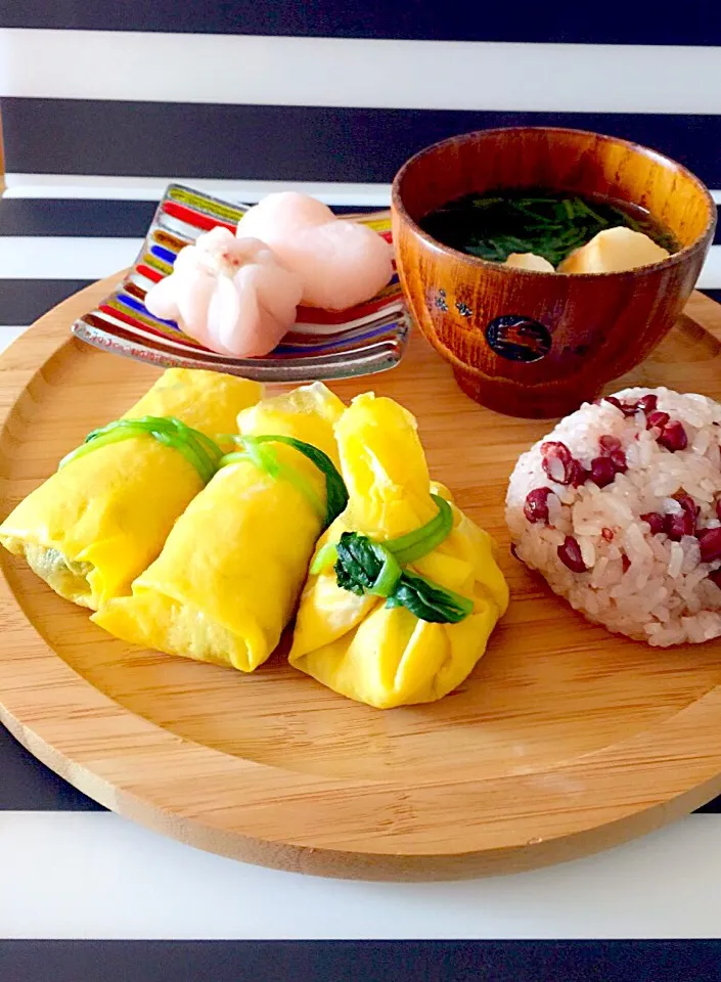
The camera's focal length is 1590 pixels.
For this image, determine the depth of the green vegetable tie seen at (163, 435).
523 mm
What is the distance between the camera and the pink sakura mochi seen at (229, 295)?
589 mm
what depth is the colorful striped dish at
608 mm
